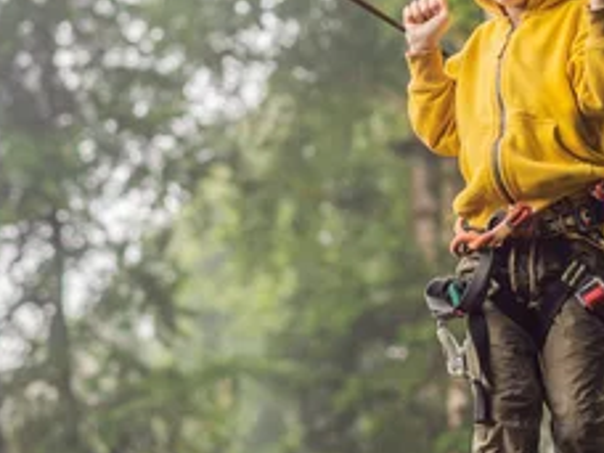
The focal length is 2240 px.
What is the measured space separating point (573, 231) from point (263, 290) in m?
29.1

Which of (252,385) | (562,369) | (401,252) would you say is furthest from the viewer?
(252,385)

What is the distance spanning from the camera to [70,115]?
29.9 metres

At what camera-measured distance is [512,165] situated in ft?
15.8

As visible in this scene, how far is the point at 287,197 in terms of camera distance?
32208mm

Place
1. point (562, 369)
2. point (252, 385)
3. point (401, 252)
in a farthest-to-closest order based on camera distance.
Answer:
point (252, 385)
point (401, 252)
point (562, 369)

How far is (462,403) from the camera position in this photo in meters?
26.2

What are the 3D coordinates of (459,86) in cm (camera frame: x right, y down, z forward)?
(36, -32, 508)

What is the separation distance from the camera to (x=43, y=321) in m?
29.0

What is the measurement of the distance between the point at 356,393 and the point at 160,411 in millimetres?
2496

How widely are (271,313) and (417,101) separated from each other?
30.1m

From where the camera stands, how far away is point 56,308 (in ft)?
94.2

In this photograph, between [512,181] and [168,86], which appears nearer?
[512,181]

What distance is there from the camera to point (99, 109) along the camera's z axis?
30.1m

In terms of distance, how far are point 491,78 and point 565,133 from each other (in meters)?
0.25

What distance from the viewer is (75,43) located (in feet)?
100

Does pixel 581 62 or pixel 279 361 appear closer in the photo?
pixel 581 62

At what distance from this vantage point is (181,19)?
31.7 m

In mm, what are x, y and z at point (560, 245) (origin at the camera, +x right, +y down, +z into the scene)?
(559, 40, 4839)

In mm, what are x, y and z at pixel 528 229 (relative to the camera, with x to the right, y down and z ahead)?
(488, 6, 4828)

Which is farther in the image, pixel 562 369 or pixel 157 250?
pixel 157 250

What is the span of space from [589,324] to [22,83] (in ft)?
84.0

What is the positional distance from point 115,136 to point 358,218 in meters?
3.62
